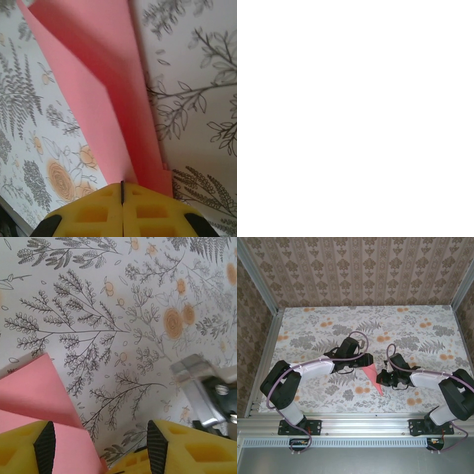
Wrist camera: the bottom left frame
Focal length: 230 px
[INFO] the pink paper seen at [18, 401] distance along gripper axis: 2.2 inches
